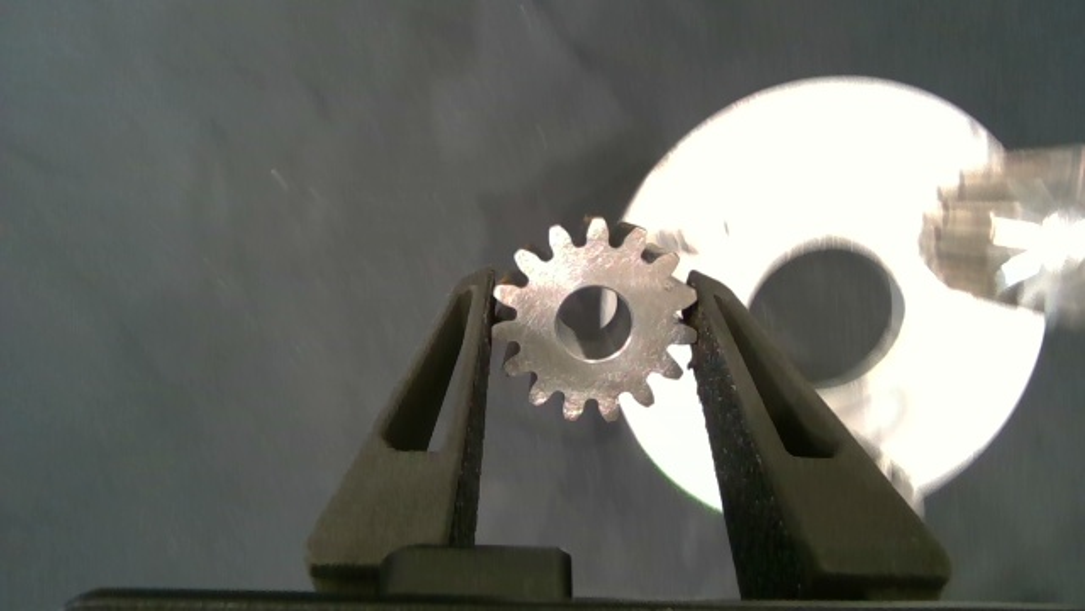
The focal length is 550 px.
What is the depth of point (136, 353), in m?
0.181
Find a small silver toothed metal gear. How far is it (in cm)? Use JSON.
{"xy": [628, 269], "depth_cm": 10.8}
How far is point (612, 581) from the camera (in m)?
0.195
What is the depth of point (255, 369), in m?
0.181
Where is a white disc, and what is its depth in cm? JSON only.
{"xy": [811, 170], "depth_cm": 16.2}
